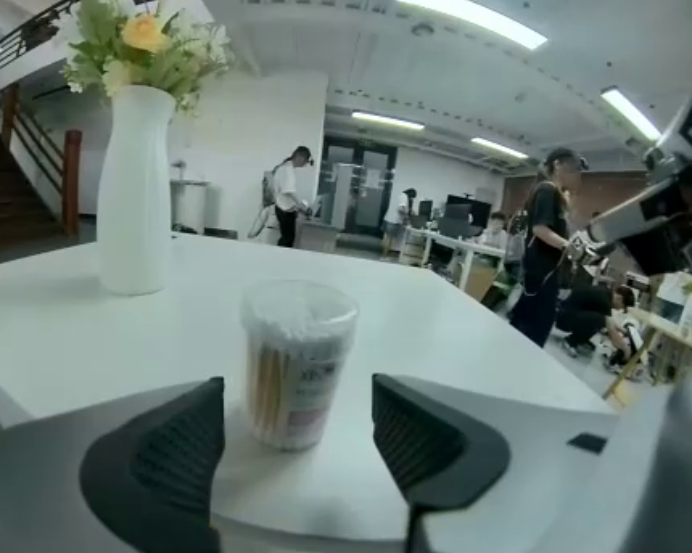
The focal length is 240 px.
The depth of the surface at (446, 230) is 10.9 feet.
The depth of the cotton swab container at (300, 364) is 0.3 feet.
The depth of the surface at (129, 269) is 0.7 feet.
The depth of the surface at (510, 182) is 16.6 feet.
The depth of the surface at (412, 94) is 10.7 feet.
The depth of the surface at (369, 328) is 0.9 feet.
